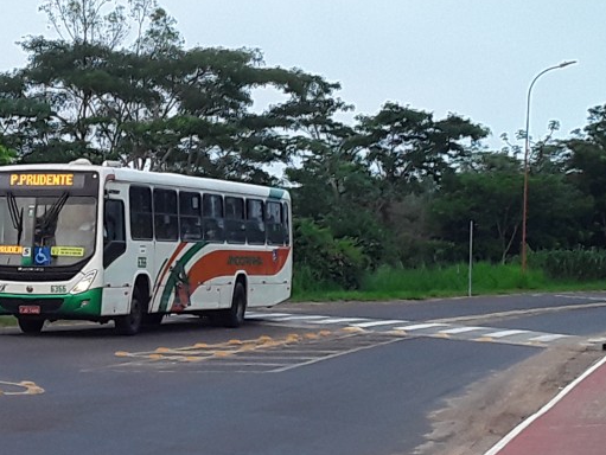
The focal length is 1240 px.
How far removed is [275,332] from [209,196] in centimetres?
326

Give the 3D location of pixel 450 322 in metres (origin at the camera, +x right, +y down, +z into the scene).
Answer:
(3.61, 2.35, 30.41)

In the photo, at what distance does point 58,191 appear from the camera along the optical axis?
22.3 metres

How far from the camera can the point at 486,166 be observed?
65771 mm

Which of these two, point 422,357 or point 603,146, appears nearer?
point 422,357

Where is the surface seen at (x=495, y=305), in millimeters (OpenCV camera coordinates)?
(6068, 2453, 39096)

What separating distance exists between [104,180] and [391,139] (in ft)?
135

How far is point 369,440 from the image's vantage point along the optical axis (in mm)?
12674

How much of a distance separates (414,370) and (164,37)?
39.8 meters

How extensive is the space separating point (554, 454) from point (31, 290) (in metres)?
12.7

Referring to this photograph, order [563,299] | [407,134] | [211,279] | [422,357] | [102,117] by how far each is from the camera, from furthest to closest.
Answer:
[407,134], [102,117], [563,299], [211,279], [422,357]

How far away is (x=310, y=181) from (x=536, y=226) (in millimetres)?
15467

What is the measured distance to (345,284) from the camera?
45.2 m

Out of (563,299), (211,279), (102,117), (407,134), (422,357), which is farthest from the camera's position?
(407,134)

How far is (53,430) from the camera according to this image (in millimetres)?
12087

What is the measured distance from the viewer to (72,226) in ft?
72.7

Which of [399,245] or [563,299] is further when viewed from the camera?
[399,245]

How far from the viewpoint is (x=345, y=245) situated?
45.7 metres

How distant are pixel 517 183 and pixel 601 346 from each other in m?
37.2

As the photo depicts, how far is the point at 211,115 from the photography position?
55720 millimetres

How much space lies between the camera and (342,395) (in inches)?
636

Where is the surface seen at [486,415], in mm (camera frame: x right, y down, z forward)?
(2254, 2304, 15151)
